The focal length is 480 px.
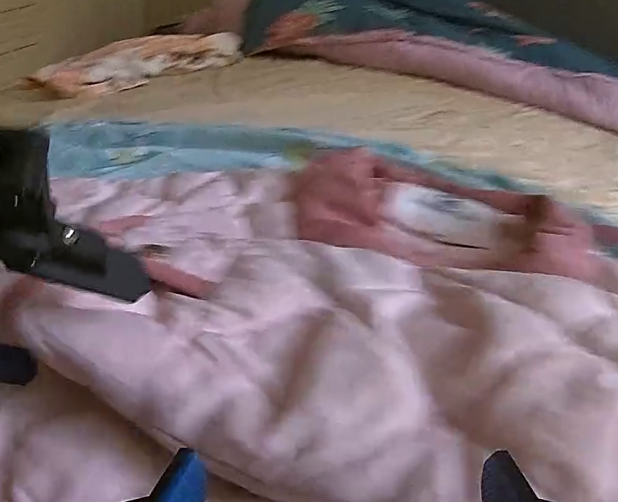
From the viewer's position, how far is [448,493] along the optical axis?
132 mm

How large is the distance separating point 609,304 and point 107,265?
0.793 ft

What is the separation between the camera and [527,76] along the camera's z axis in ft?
3.16

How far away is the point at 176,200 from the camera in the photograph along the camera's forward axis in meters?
0.35

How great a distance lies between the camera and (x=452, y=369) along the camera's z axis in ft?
0.57

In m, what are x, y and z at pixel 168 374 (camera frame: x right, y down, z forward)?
(-0.051, 0.043, 0.162)

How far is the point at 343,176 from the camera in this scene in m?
0.36

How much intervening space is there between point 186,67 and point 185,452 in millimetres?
1096

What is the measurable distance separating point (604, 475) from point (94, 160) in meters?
0.52

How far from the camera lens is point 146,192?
0.36 meters

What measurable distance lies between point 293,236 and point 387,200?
95mm

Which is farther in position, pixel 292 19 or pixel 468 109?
pixel 292 19

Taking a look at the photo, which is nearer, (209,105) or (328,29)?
(209,105)

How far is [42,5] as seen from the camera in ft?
5.99

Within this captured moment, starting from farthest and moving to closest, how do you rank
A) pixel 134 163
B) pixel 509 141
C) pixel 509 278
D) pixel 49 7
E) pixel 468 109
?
1. pixel 49 7
2. pixel 468 109
3. pixel 509 141
4. pixel 134 163
5. pixel 509 278

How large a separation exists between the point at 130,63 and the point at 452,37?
747 mm

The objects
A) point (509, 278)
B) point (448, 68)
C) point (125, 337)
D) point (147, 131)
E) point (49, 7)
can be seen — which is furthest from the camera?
point (49, 7)

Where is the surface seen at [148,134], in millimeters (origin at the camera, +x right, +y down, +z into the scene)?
(-188, -141, 527)

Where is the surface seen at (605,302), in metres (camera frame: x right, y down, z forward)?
(0.162, 0.022, 0.223)

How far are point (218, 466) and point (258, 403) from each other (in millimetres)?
28

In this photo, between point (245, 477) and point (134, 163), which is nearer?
point (245, 477)

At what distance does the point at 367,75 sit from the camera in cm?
102.4

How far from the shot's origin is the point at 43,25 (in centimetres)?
188.4
